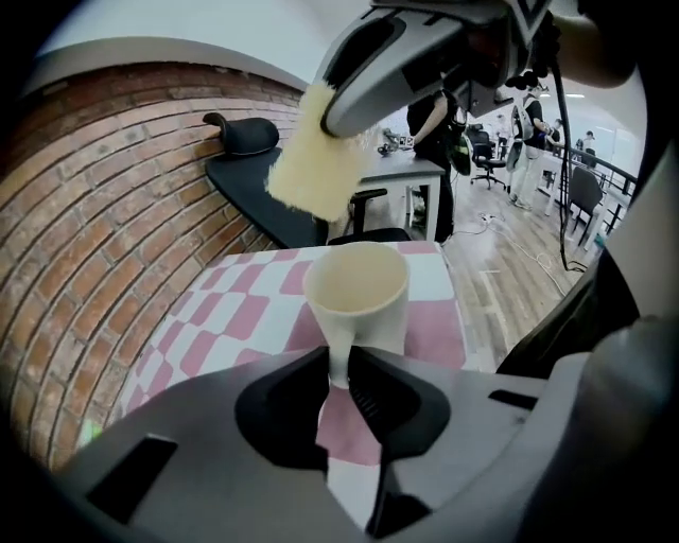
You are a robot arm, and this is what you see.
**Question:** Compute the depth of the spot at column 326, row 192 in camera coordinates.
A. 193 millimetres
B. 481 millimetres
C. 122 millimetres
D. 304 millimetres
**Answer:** C

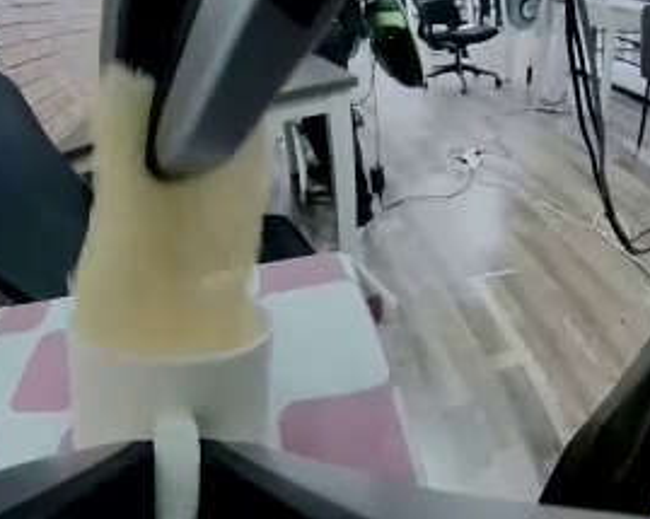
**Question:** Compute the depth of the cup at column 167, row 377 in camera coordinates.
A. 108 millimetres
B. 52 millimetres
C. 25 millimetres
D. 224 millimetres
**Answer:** A

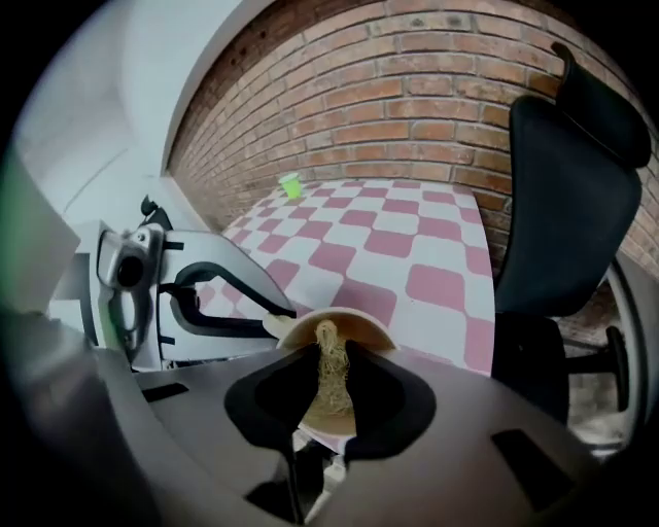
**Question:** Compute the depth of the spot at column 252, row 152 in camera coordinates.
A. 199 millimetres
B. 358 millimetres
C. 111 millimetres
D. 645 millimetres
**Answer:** D

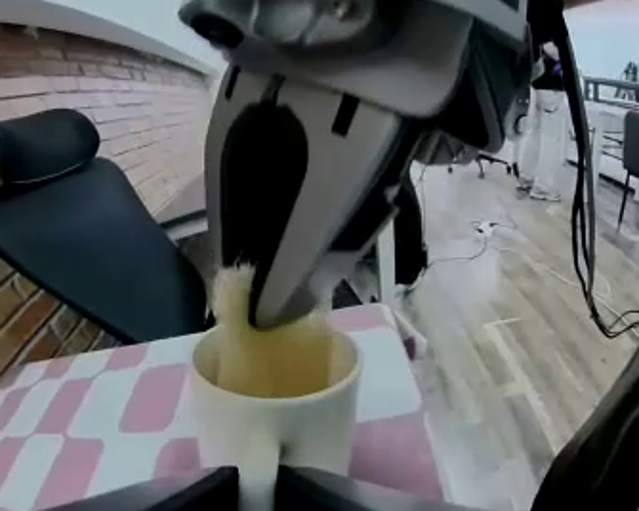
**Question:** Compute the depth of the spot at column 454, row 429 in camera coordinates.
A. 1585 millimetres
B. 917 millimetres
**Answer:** B

